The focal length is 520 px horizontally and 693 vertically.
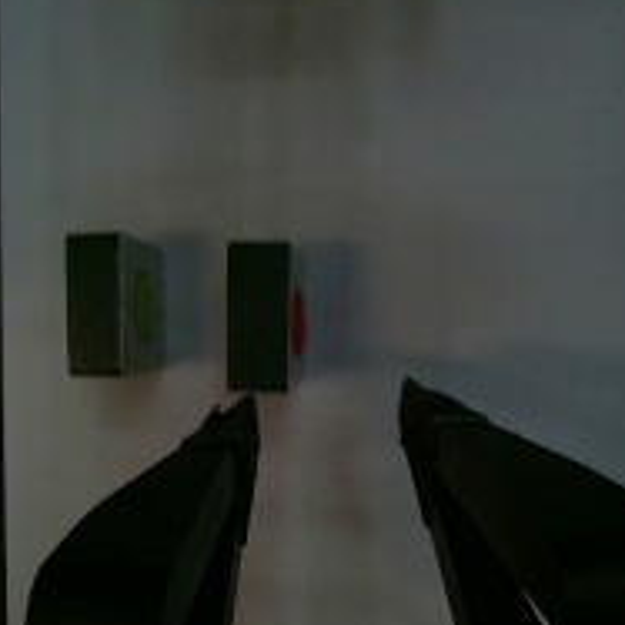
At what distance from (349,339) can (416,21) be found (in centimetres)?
9.5

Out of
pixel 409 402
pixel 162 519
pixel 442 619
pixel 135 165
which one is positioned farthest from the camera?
pixel 135 165

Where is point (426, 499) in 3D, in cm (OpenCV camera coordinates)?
(2.9, 3.6, 13.1)

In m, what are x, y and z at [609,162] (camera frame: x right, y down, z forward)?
(0.109, -0.041, 0.195)

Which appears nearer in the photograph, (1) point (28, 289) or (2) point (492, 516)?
(2) point (492, 516)

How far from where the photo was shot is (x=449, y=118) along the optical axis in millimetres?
203

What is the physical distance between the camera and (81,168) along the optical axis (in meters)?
0.219

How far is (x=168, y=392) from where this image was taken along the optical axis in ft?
0.696

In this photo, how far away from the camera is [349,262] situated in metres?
0.205

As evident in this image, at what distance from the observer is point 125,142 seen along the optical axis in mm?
218

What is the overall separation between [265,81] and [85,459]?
5.44 inches

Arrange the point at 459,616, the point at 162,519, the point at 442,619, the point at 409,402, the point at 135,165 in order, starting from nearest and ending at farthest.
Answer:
the point at 162,519
the point at 459,616
the point at 409,402
the point at 442,619
the point at 135,165

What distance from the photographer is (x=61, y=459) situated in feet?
0.711

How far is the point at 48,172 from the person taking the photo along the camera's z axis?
0.221 metres

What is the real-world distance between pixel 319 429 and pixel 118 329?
0.080 metres

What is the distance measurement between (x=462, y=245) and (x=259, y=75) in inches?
3.72

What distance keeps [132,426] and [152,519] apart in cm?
13.9

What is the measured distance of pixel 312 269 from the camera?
0.678 feet

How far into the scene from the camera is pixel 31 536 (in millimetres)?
217

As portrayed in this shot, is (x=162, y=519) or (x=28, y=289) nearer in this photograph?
(x=162, y=519)

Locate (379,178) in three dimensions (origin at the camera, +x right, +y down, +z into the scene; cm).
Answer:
(2.6, -3.8, 20.5)

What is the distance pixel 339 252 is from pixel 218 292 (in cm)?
5.0

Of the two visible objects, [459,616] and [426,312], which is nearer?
[459,616]
